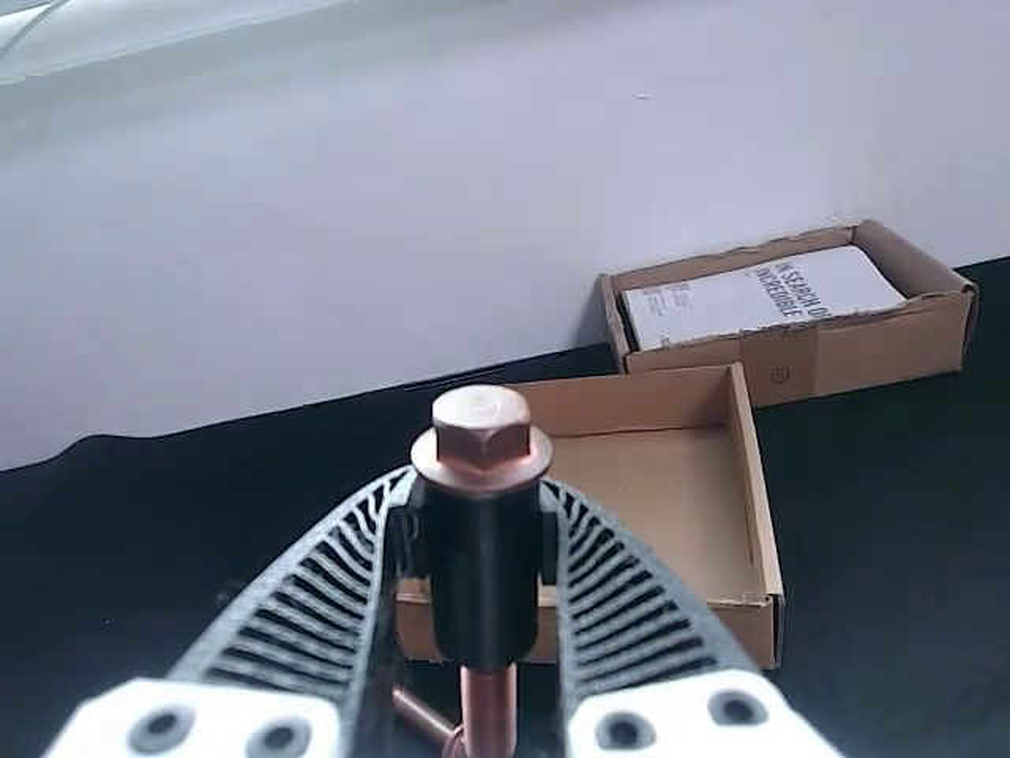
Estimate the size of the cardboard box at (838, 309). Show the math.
True span: about 18.8 cm
Opposite edges: (615, 350), (973, 285)
Apparent span = sqrt((973 - 615)^2 + (350 - 285)^2) = 364 px
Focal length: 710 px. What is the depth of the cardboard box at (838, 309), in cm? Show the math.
Depth = focal length * true span / apparent span = 710 * 18.8 / 364 = 36.7 cm
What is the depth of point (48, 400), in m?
0.524
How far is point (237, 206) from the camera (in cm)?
45.5
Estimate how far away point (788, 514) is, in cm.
33.4
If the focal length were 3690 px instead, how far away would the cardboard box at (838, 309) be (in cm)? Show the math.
Depth = focal length * true span / apparent span = 3690 * 18.8 / 364 = 190.6 cm
